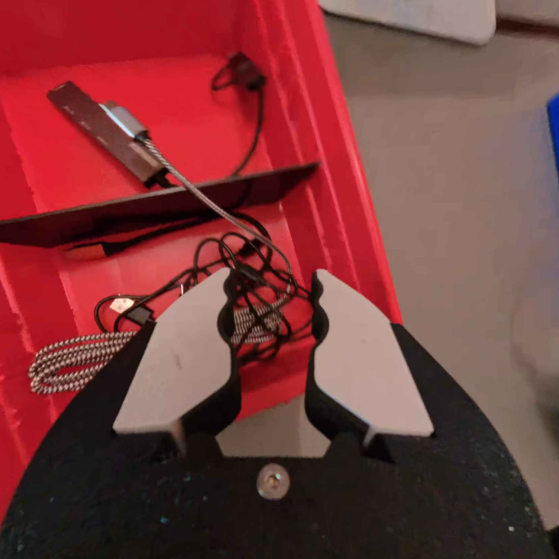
* **farther object (the spot at (389,148) | the spot at (224,301)):** spot at (389,148)
* **distance camera to the spot at (228,328) (cm):** 10
* **the spot at (58,133) vs the spot at (448,223) nearer camera:** spot at (58,133)
* **the spot at (528,425) vs the spot at (72,27) closest:** spot at (72,27)
